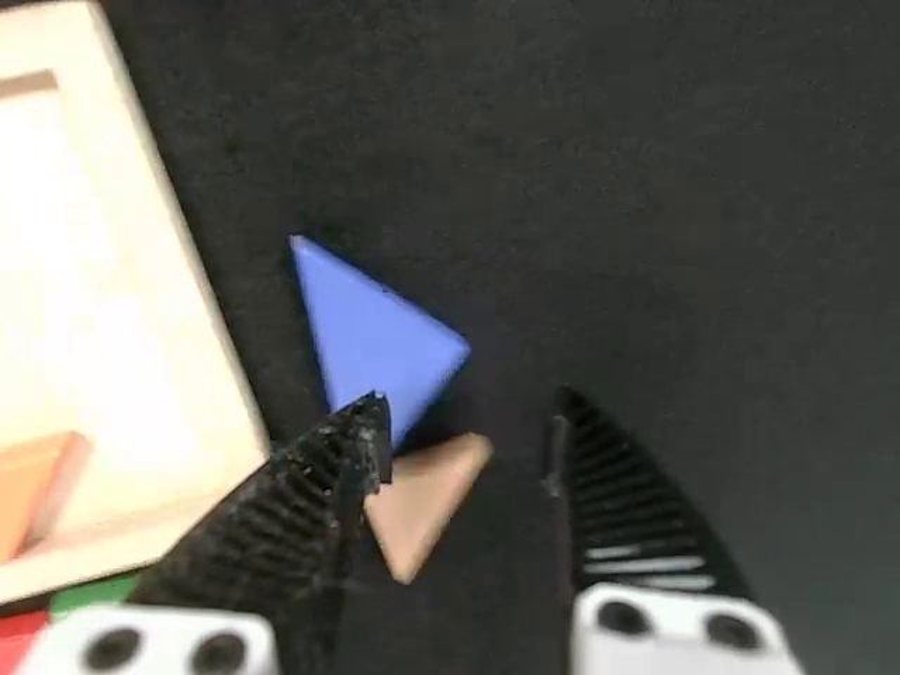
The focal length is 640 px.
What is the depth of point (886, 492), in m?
0.233
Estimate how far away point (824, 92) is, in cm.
16.9
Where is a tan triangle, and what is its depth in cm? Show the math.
Pixel: (422, 495)
Edges: (381, 552), (453, 437)
Span in the image = √((453 - 381)² + (552 - 437)²) = 136 px
Actual span ≈ 3.8 cm
Distance = focal length · actual span / span in the image = 640 · 3.8 / 136 = 17.9 cm
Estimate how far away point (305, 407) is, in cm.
16.6
